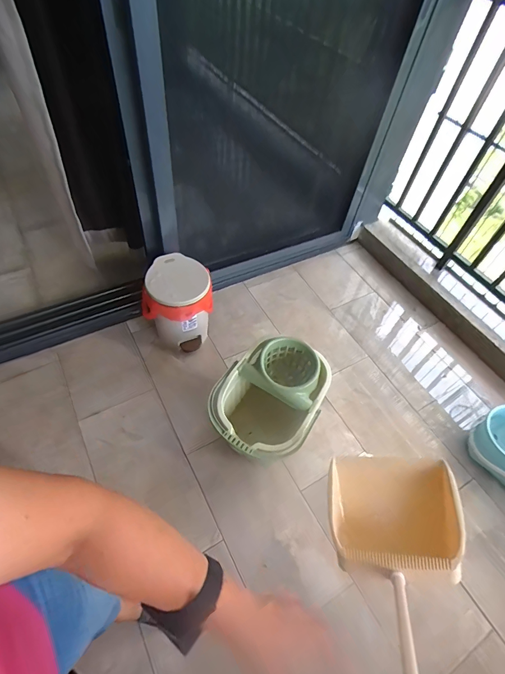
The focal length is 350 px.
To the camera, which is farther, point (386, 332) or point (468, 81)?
point (386, 332)

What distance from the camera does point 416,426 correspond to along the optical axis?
1.52 metres

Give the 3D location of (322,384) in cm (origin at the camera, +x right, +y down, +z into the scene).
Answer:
(22.9, 15.4, 114.6)

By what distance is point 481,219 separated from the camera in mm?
1699

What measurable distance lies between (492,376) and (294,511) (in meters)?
1.22

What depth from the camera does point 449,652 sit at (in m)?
1.08

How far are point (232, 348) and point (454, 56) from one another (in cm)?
156.3

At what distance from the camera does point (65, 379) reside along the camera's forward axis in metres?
1.56

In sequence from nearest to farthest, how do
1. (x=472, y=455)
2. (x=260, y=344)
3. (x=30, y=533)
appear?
1. (x=30, y=533)
2. (x=260, y=344)
3. (x=472, y=455)

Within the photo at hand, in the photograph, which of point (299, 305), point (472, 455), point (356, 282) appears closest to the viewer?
point (472, 455)

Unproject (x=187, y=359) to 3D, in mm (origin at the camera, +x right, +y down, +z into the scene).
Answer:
(-294, 103, 1599)

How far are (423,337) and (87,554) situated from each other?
2367 mm

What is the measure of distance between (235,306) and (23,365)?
3.316 ft

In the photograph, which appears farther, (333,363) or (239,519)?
(333,363)

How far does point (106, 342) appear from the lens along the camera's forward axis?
5.661 ft

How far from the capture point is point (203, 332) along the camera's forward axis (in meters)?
1.61

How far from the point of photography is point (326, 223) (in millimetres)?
2085

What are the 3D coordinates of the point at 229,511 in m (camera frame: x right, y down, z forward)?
(-0.087, 0.648, 1.310)

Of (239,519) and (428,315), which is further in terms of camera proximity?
(428,315)

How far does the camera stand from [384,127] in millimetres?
1639

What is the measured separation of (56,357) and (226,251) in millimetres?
998

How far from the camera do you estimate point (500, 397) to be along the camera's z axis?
1.71 metres

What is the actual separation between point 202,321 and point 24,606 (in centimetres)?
120.5
